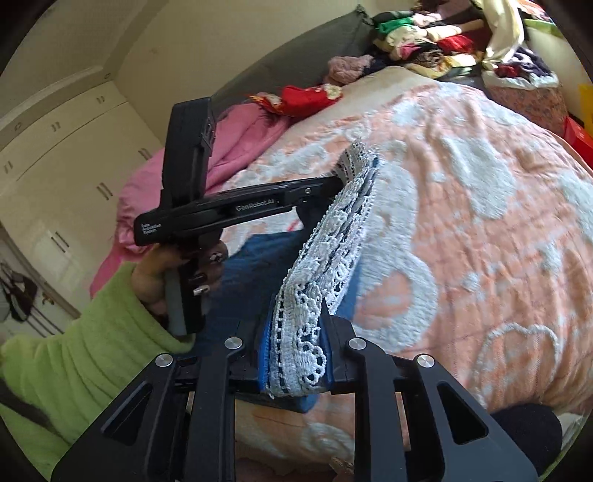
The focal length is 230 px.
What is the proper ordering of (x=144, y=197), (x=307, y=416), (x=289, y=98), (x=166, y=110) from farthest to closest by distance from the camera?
(x=166, y=110), (x=289, y=98), (x=144, y=197), (x=307, y=416)

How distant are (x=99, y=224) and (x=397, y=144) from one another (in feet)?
8.500

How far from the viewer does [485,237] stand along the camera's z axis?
16.0cm

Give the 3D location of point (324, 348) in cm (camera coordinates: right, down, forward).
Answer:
(1.2, 4.1, 8.1)

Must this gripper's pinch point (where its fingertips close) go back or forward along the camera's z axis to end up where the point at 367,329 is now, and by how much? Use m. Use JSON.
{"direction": "forward", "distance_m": 0.056}

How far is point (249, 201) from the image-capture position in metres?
0.149

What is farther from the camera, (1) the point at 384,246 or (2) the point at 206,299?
(1) the point at 384,246

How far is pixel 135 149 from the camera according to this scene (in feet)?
7.111

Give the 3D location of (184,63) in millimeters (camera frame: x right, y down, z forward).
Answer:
(-1204, -1972, 1696)

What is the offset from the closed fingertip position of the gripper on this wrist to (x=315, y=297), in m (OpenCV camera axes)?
(0.009, -0.011, -0.024)

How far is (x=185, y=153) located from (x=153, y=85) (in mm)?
3050

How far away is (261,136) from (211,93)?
1649 millimetres

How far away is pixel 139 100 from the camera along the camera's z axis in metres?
2.033

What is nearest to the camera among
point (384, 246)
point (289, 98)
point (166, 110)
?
point (384, 246)

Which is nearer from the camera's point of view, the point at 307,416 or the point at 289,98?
the point at 307,416

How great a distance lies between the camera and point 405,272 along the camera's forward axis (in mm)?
198

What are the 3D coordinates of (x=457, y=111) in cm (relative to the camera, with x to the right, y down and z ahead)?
(33.6, -27.1, 31.6)

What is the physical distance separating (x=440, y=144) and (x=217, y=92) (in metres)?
2.403

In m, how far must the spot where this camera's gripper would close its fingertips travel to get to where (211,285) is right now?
0.102

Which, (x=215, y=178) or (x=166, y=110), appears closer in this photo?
(x=215, y=178)

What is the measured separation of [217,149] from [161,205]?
2.541ft

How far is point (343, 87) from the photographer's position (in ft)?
4.086

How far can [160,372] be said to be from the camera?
58 millimetres

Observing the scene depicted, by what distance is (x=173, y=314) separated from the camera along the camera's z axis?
0.189m

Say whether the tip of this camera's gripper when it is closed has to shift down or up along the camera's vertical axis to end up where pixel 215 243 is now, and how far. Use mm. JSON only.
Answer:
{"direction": "up", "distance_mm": 36}

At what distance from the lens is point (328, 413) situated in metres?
0.160

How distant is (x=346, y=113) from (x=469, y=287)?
2.548 feet
